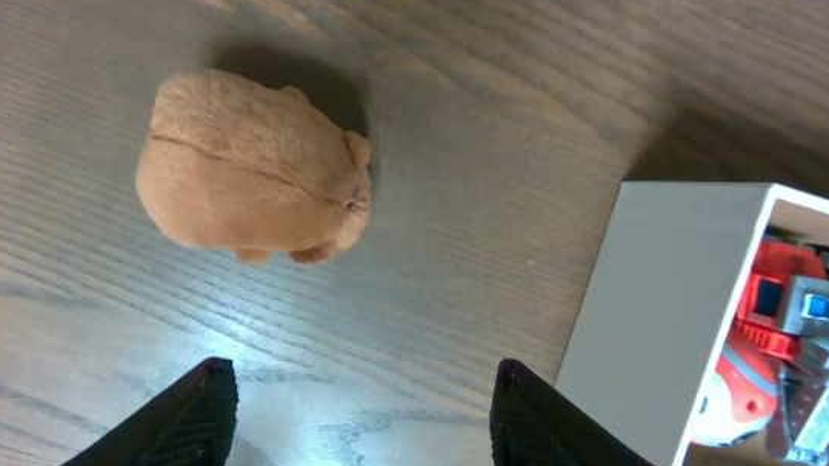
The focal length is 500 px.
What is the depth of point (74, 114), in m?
0.27
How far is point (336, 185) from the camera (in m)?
0.21
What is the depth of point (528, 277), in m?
0.30
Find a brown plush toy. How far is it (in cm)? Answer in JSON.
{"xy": [251, 169], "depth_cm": 19.4}
